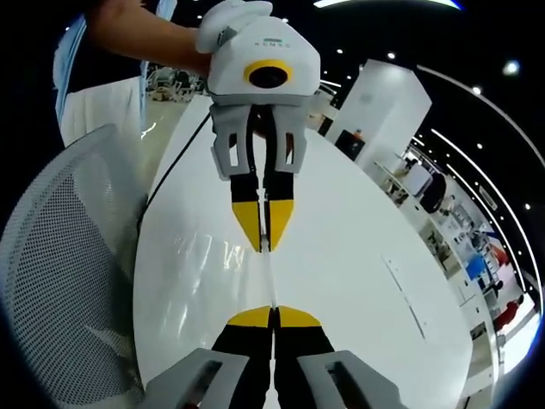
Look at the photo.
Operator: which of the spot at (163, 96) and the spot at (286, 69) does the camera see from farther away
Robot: Looking at the spot at (163, 96) and the spot at (286, 69), the one further back is the spot at (163, 96).
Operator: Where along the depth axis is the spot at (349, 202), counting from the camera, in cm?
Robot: The distance between the lens and the spot at (349, 202) is 63.0 centimeters.
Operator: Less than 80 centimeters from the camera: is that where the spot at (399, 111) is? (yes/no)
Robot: No
